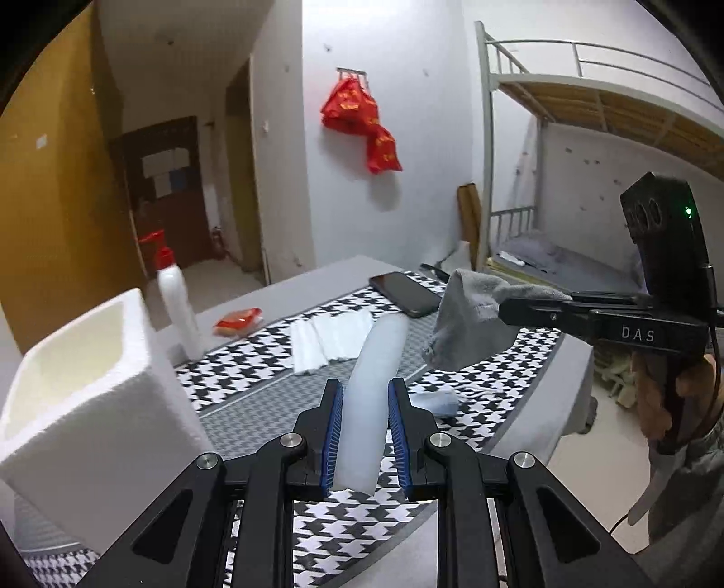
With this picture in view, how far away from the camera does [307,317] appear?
0.46 m

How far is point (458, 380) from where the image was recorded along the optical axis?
32.0cm

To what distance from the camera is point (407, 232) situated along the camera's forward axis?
6.087 ft

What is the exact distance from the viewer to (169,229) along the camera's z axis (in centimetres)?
284.2

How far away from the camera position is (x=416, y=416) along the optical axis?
0.301 feet

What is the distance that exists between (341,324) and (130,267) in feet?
9.22

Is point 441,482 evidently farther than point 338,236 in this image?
No

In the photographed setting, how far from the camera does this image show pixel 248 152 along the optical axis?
2166mm

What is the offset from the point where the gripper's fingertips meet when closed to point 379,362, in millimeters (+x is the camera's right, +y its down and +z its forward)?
(8, -10, 8)

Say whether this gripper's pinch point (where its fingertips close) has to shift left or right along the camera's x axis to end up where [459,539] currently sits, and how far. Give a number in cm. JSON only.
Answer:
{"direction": "right", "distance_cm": 2.0}

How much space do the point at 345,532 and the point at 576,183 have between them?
91.37 inches

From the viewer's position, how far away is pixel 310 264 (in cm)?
156.2

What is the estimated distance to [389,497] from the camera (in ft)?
0.66

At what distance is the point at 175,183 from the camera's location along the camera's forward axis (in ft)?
8.73

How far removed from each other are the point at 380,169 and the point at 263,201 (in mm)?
914

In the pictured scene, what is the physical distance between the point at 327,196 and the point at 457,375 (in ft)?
4.25

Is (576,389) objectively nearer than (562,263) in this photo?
Yes

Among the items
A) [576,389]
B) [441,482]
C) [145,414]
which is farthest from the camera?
[576,389]

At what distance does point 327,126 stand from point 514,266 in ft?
4.01

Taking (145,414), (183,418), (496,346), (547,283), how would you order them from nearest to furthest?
(145,414) → (183,418) → (496,346) → (547,283)

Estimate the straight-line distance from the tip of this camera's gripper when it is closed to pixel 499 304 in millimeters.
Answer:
118

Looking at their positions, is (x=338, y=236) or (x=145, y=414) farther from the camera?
(x=338, y=236)

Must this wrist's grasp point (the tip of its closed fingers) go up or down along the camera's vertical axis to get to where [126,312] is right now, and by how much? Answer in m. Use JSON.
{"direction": "up", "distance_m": 0.037}

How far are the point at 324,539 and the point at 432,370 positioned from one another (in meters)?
0.23

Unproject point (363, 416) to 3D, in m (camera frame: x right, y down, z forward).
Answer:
(0.000, 0.045, 0.118)

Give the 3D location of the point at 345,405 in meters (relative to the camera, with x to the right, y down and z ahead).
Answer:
(-0.009, 0.042, 0.124)

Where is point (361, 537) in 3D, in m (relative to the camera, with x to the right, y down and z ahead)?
(-0.002, 0.175, 0.168)
